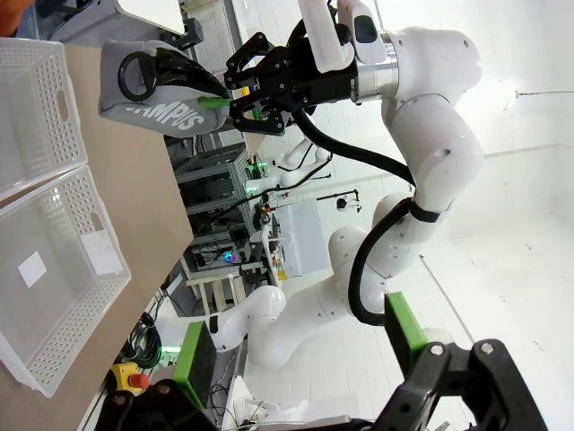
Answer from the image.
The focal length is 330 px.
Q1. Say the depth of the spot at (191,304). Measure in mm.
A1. 2653 mm

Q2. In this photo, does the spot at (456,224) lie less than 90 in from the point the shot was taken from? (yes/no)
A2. no

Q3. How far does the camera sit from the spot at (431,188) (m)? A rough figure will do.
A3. 0.36 m

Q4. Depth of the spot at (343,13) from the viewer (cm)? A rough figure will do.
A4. 30 cm

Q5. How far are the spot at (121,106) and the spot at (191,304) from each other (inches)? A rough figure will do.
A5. 103 in

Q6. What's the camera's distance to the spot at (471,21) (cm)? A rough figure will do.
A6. 321 cm

